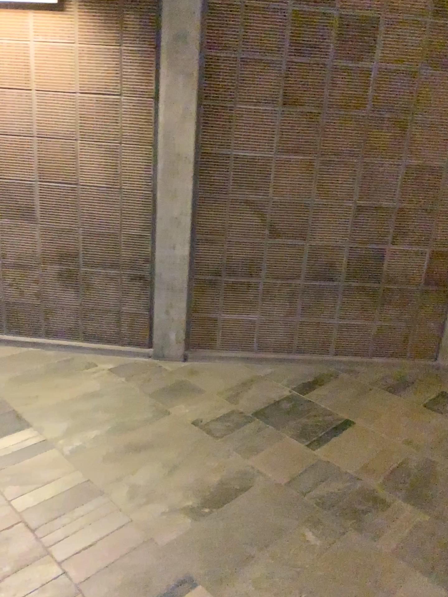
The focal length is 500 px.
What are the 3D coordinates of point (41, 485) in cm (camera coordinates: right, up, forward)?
(-74, -76, 202)

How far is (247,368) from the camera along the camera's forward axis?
3.19 m

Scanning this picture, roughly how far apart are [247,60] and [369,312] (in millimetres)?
1691

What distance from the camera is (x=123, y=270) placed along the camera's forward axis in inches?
121

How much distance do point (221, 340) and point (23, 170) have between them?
1.59m

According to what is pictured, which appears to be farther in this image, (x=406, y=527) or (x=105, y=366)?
(x=105, y=366)

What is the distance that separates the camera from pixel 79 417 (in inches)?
98.9

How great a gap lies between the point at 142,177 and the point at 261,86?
85 cm

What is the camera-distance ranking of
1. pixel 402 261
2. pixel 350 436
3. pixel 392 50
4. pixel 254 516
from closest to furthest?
pixel 254 516
pixel 350 436
pixel 392 50
pixel 402 261

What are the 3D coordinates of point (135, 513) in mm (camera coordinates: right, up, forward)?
(-337, -819, 1904)

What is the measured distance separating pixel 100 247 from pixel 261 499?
69.8 inches

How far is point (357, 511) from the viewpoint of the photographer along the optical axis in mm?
2014

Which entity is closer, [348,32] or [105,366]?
[348,32]

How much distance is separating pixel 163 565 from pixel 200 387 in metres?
1.28

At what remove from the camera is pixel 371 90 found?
2.79 meters

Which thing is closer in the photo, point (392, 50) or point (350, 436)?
point (350, 436)

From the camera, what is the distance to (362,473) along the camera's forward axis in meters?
2.25

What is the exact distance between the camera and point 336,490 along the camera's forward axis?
2126 mm

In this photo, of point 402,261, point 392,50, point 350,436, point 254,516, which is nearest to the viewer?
point 254,516

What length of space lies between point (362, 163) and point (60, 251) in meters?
1.90

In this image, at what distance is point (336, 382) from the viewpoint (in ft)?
10.1

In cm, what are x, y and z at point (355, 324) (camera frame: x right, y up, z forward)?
(85, -17, 324)

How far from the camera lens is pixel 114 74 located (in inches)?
108
